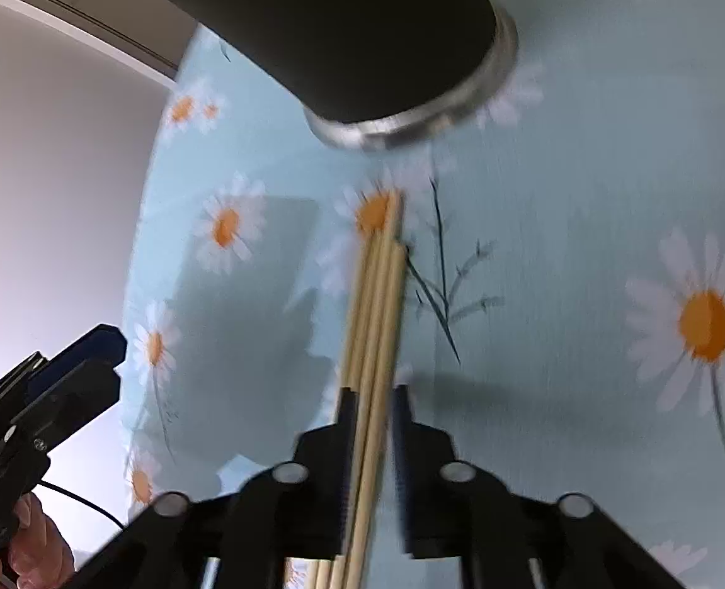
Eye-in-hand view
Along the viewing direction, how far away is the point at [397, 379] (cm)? Estimated at 14.2 cm.
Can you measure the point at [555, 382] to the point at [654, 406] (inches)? About 1.4 in, straight-line.
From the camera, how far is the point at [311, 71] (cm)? It's roughly 12.9 cm from the lens.
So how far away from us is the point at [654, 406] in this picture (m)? The point at [654, 406] sits about 0.094 m away.
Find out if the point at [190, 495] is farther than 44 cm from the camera No.
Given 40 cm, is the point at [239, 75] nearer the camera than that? Yes.
